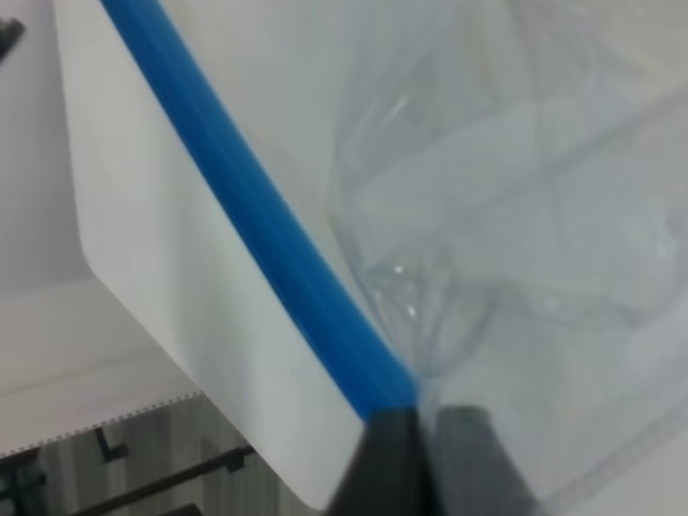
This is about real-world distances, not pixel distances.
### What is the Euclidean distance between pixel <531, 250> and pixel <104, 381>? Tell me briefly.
Around 47.9 in.

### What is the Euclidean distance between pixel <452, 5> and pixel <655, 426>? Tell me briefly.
Around 6.2 in.

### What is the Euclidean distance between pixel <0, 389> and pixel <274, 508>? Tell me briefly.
Around 30.8 in.

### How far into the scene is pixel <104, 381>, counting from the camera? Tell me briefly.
Looks like 56.7 in.

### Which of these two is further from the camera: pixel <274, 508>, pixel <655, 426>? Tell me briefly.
Farther: pixel <274, 508>

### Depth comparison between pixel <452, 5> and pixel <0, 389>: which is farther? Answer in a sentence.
Pixel <0, 389> is the farther one.

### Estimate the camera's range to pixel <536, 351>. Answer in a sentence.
It's about 12.4 in away.

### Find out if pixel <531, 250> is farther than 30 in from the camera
No

